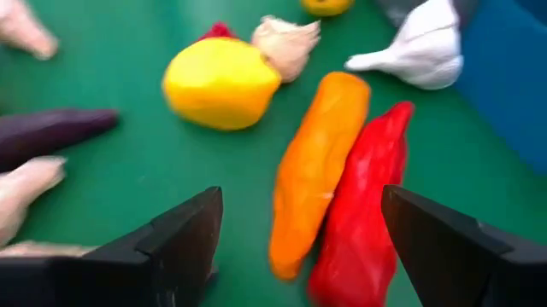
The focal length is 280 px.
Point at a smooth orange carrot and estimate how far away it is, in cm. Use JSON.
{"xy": [318, 167], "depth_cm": 14.6}
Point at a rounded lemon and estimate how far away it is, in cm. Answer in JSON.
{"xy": [220, 83], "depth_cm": 15.6}
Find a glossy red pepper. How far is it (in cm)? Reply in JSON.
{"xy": [363, 205], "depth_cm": 13.9}
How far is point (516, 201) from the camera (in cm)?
17.8
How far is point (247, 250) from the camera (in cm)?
15.5
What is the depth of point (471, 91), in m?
0.20
